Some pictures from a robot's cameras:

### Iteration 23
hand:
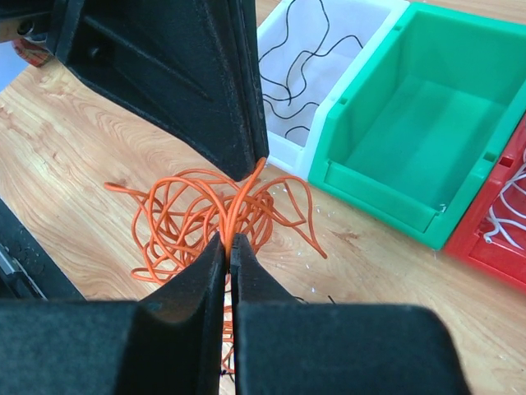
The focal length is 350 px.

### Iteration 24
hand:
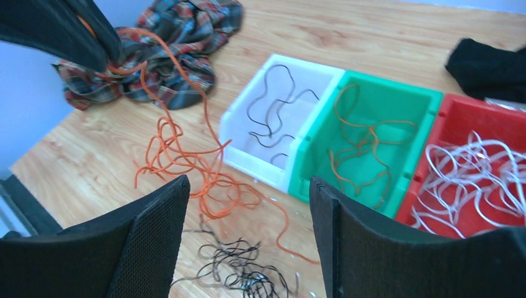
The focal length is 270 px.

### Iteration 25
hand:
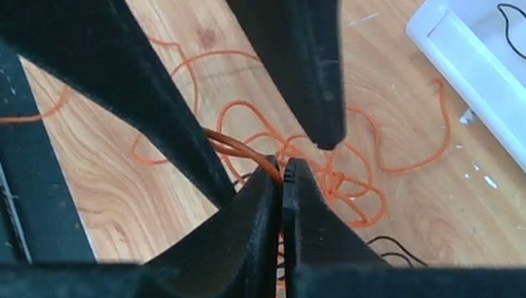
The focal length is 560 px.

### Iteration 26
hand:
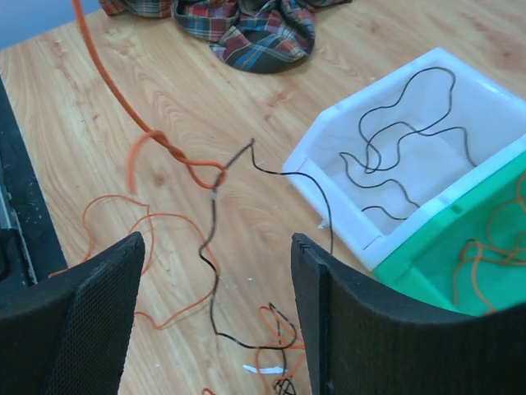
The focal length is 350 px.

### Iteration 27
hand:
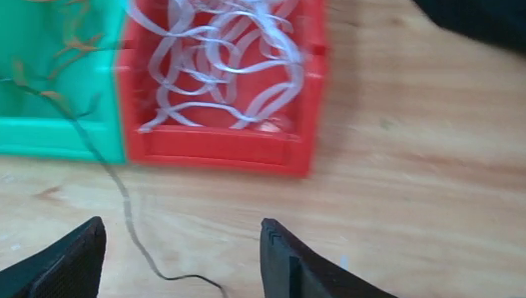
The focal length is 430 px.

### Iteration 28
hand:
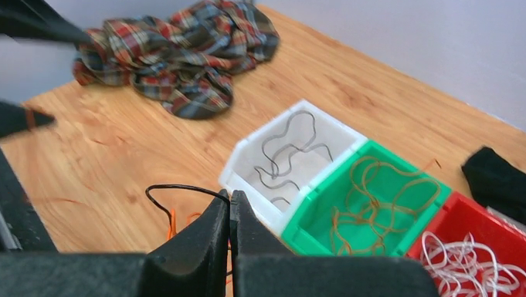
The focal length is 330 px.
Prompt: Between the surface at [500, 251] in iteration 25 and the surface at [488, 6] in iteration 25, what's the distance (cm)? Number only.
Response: 14.5

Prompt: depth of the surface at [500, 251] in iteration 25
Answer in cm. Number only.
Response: 29.1

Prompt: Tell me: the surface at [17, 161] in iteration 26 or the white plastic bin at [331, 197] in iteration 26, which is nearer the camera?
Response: white plastic bin at [331, 197] in iteration 26

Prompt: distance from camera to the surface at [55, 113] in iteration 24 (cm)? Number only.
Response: 59.1

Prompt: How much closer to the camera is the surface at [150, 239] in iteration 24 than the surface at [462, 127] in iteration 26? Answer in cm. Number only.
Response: 24.8

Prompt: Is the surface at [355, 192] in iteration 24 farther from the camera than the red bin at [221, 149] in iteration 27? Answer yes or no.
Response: yes

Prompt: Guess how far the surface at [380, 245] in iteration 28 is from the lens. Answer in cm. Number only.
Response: 44.2

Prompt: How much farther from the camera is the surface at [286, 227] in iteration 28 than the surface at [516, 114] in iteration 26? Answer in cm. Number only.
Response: 10.6

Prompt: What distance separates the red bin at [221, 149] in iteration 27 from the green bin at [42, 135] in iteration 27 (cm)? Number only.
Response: 12.3

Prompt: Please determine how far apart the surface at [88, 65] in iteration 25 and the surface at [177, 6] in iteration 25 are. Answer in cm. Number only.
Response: 31.0

